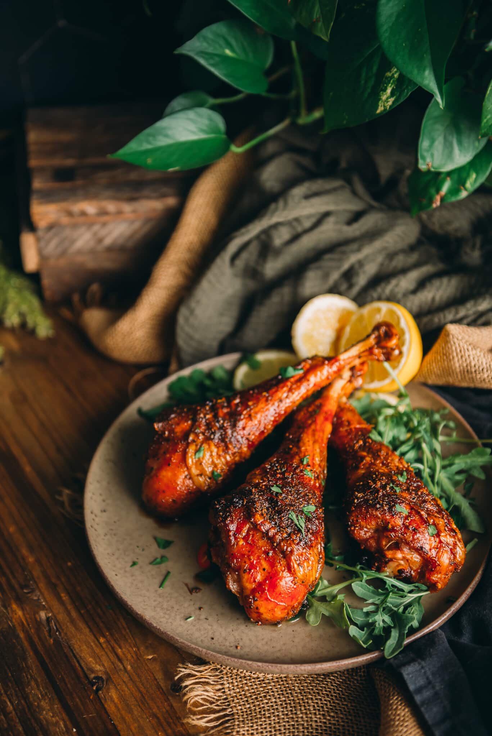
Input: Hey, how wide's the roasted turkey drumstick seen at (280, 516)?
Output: 6.8 cm.
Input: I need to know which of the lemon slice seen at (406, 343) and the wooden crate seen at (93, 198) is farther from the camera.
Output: The wooden crate.
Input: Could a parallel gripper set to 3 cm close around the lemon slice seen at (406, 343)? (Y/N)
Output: N.
